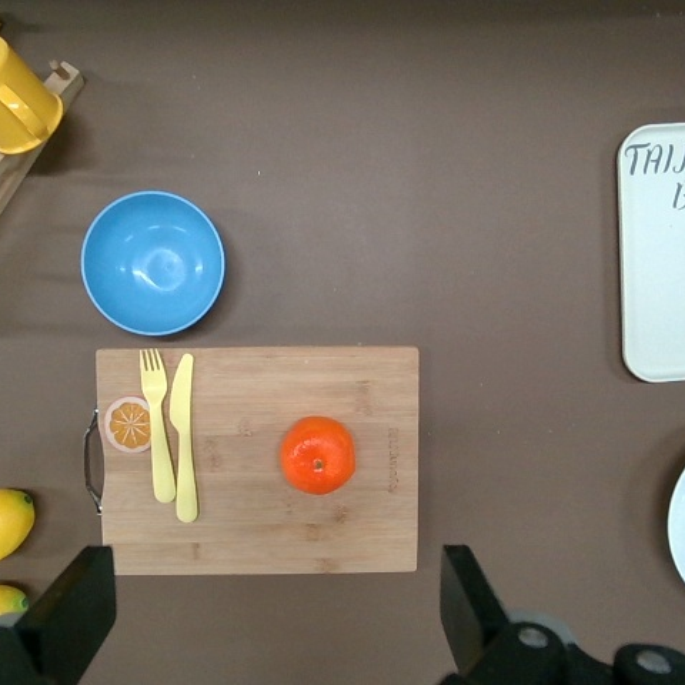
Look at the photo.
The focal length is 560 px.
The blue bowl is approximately 0.134 m in width.
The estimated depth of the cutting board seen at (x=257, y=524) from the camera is 0.573 m.
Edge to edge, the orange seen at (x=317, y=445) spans 0.070 m.
